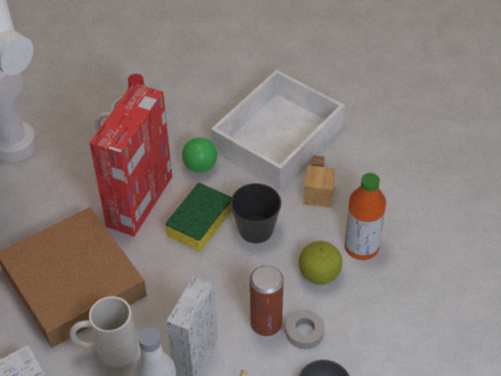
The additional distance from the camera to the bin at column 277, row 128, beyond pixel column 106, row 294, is 0.30 m.
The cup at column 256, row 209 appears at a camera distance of 1.73 m.
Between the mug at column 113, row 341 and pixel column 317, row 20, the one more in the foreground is the mug at column 113, row 341.
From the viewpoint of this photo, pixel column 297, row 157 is 1.78 m away.
